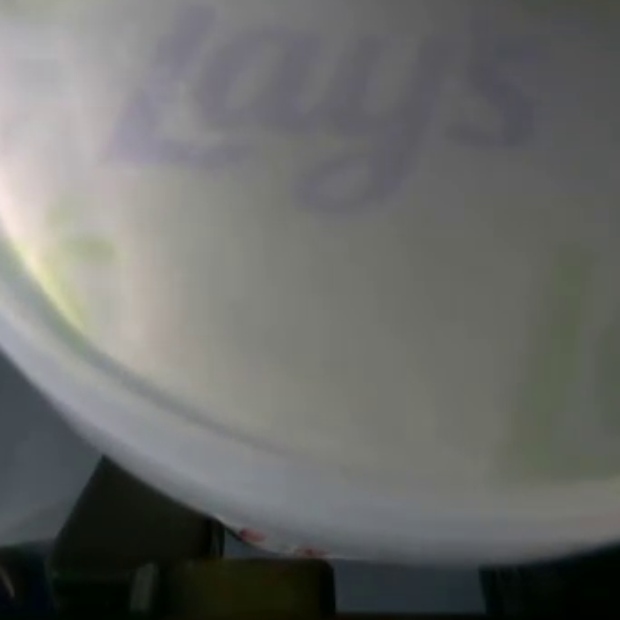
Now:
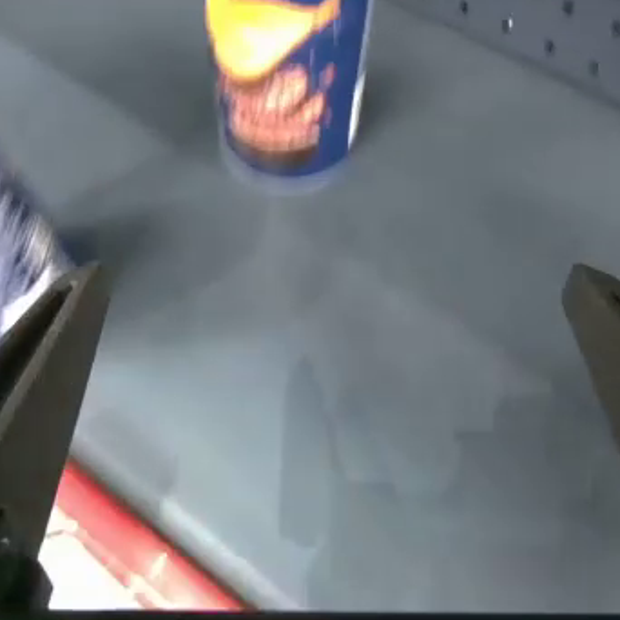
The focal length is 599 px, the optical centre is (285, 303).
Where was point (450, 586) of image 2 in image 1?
out of view
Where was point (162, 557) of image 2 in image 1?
out of view
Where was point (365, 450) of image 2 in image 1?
out of view
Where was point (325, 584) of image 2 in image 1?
out of view
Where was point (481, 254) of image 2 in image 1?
out of view
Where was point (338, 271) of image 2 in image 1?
out of view
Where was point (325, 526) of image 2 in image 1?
out of view
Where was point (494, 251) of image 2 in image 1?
out of view
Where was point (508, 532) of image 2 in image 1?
out of view
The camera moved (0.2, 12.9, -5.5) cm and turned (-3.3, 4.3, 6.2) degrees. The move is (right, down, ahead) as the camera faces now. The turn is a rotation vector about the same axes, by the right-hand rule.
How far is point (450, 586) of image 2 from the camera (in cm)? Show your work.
Same point in image 1: out of view, so can't triangulate
Estimated depth ≈ 20.8 cm
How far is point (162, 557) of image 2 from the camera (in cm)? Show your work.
Same point in image 1: out of view, so can't triangulate
Estimated depth ≈ 21.4 cm
